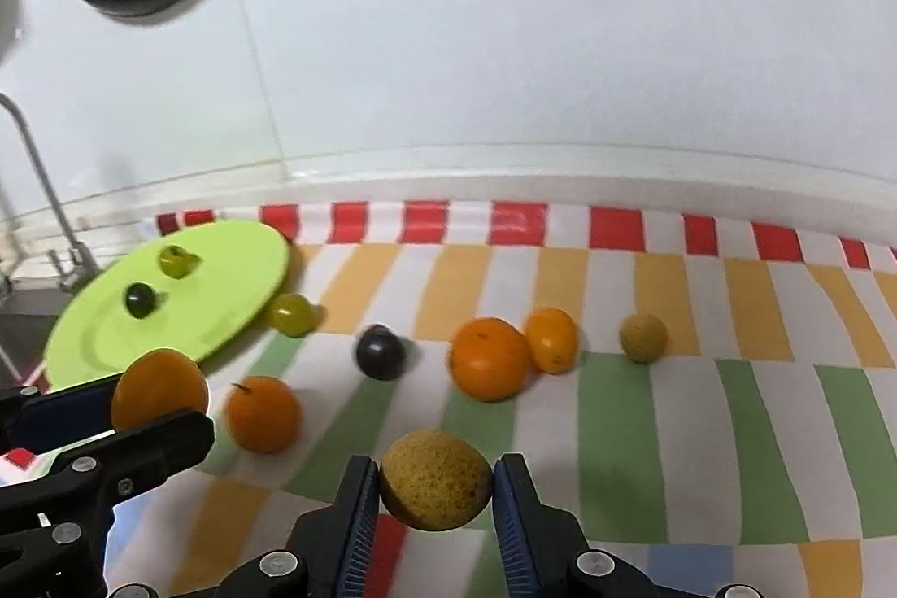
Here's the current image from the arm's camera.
If you traced a finger across the picture starting from its left side, would it hit the green tomato at (289, 312) after the speckled yellow fruit at (434, 477)?
No.
A shout from the camera bounces off each object. Which of the dark fruit at (380, 352) or the speckled yellow fruit at (434, 477) sends its echo back slower?
The dark fruit.
